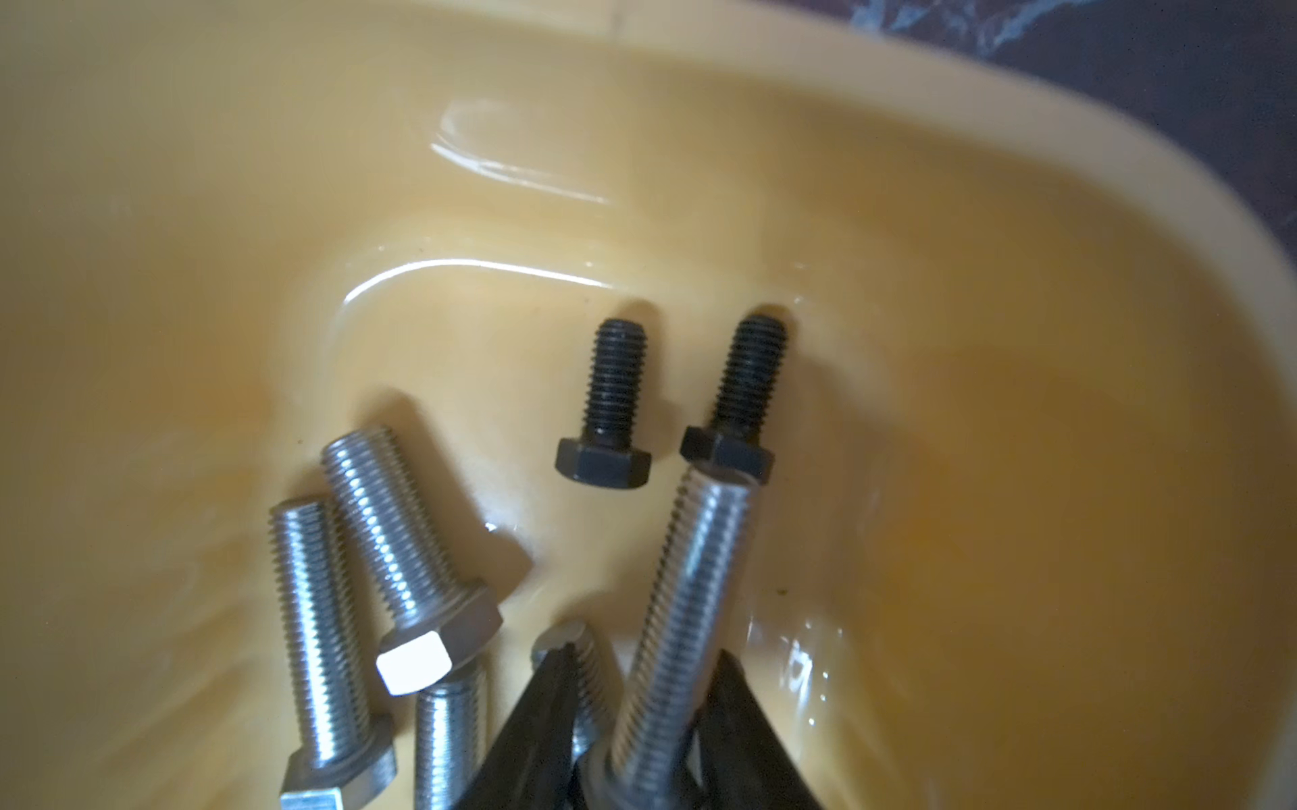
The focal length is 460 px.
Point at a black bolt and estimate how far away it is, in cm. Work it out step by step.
Location: (596, 460)
Opposite edges: (598, 485), (631, 321)
Size in the image = sqrt((631 - 598)^2 + (485 - 321)^2) = 167 px
True size ≈ 3.3 cm
Distance = focal length * true size / size in the image = 460 * 3.3 / 167 = 9.1 cm
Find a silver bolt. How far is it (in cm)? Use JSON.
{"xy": [340, 771], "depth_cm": 10.0}
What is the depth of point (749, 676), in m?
0.12
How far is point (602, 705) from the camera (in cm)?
11.0
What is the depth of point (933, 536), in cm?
9.3
